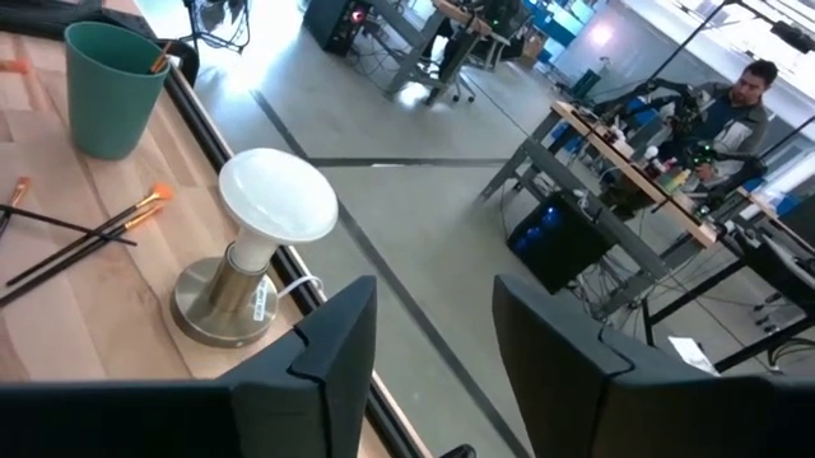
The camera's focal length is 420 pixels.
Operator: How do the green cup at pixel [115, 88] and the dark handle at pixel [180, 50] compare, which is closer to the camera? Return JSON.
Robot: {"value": "green cup"}
